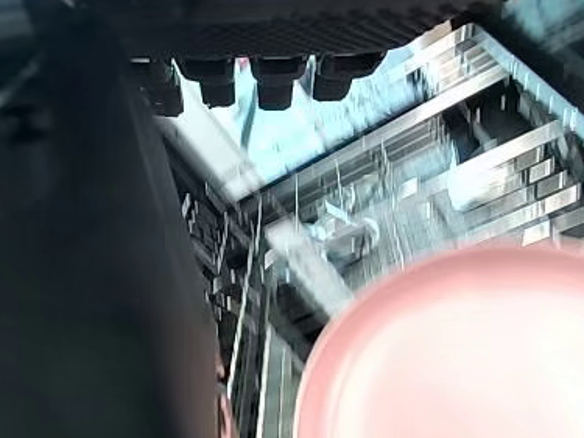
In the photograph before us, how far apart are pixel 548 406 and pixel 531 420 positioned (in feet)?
0.04

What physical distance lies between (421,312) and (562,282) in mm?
74

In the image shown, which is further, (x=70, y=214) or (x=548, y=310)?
(x=548, y=310)

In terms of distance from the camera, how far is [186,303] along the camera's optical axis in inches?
2.74

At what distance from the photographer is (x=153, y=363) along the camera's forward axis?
0.06m

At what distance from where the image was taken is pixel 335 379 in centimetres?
28.5

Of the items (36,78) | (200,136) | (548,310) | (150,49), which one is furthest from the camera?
(200,136)

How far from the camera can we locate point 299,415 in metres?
0.28

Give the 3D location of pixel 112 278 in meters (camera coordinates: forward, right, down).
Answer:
(0.058, -0.023, 0.007)

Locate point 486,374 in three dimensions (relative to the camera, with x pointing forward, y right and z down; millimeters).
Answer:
(279, 106, 85)

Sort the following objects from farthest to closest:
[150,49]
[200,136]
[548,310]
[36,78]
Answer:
1. [200,136]
2. [548,310]
3. [150,49]
4. [36,78]

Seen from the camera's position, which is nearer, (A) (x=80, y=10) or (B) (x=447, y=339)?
(A) (x=80, y=10)

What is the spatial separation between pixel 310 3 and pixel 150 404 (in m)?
0.06

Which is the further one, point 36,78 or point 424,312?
point 424,312

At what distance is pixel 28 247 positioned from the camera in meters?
0.05

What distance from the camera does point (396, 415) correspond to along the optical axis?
0.28 meters

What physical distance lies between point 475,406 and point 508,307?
0.06 meters

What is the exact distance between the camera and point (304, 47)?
0.249 ft

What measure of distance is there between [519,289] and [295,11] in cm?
25.7

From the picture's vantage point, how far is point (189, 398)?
0.07 meters

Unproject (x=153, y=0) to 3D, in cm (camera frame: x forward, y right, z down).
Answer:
(5.5, -1.7, -2.7)

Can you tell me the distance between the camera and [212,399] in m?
0.08

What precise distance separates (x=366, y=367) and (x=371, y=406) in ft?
0.07
